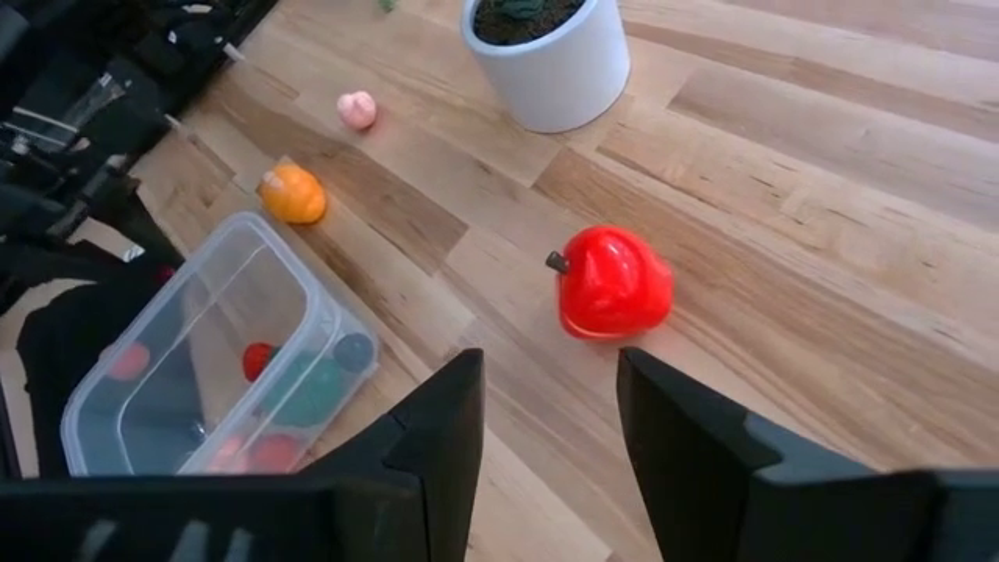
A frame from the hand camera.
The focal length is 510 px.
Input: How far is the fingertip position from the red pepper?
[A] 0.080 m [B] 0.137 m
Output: B
